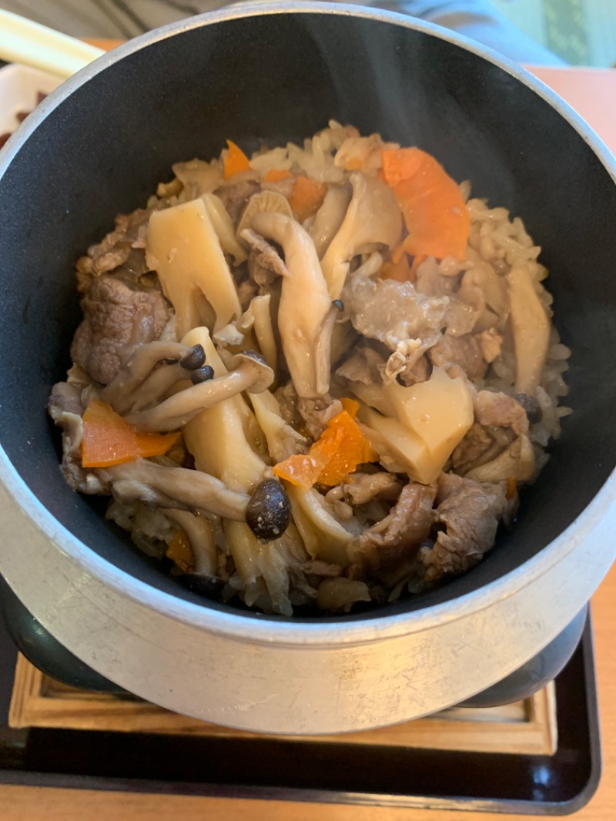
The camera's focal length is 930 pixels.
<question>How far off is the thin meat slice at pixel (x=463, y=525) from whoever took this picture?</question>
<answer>about 0.195 metres</answer>
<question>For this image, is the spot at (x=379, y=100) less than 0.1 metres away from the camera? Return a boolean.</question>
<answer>false</answer>
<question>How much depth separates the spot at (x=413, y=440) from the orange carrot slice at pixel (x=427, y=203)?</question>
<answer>about 0.034 metres</answer>
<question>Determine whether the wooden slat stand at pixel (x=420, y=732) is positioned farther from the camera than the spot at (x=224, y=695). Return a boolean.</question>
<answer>true</answer>
